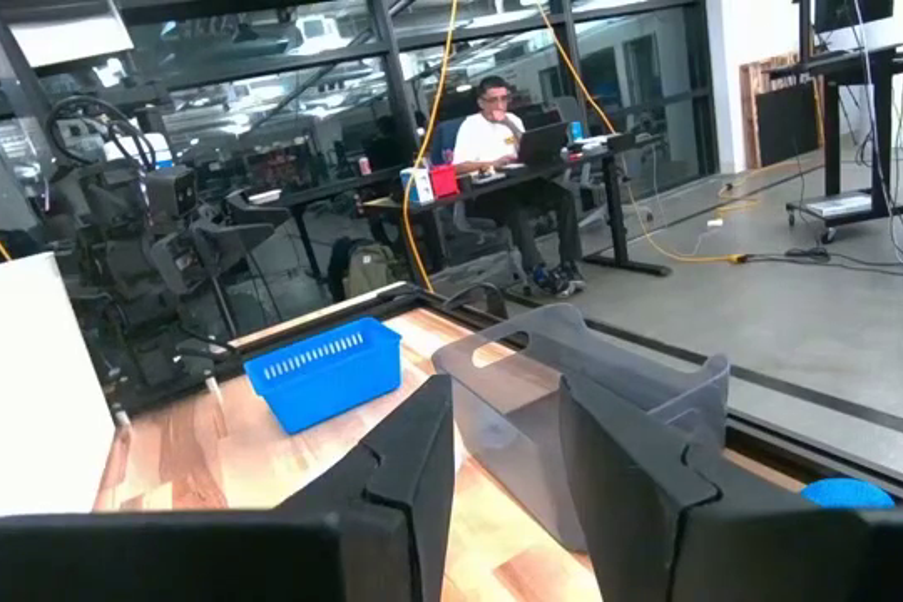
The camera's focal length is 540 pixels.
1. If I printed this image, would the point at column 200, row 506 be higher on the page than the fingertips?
No.
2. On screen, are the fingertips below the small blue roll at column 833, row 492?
No.
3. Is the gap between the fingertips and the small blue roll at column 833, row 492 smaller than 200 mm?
No.
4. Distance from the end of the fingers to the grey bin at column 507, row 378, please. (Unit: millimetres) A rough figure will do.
378 mm.
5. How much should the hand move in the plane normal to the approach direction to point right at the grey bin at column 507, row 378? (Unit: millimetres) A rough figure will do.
27 mm to the right, 176 mm down.
